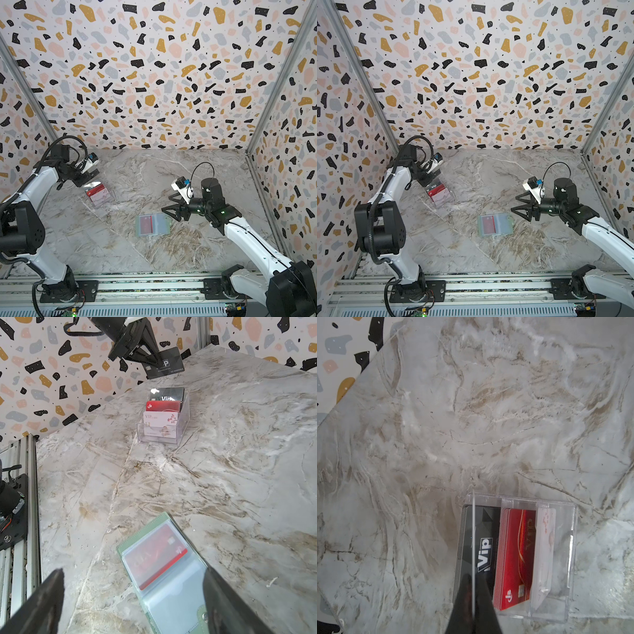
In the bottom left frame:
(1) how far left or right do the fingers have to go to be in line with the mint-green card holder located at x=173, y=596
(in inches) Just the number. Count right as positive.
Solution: 2.1
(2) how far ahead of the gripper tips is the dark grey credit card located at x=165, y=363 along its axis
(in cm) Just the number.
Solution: 38.8
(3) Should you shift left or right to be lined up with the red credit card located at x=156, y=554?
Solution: right
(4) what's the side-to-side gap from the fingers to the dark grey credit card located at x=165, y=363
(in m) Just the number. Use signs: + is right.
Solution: 0.072
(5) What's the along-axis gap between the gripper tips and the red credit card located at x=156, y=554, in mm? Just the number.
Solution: 148
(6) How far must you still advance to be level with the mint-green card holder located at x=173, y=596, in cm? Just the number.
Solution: 9.7
